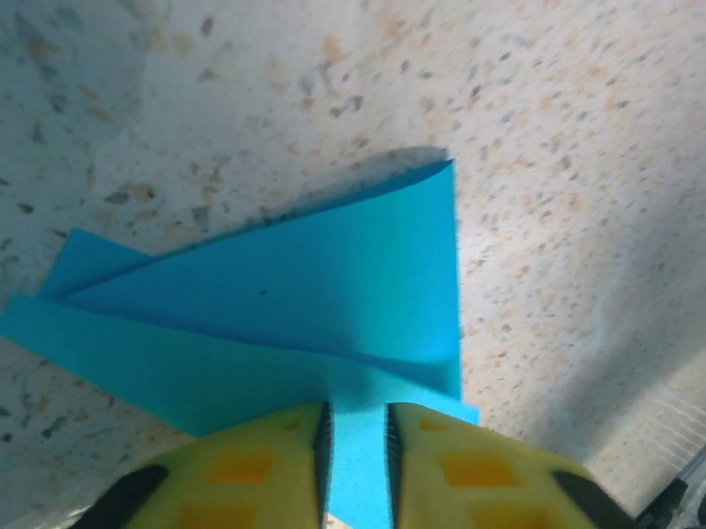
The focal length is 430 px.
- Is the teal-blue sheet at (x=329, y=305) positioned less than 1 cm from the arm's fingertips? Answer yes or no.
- No.
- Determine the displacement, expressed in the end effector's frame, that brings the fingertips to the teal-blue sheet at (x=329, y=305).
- 0.6 cm left / 2.6 cm up / 0.5 cm forward.
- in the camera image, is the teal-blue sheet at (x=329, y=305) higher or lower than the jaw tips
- Higher.
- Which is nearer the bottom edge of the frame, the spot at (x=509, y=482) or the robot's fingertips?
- The spot at (x=509, y=482).
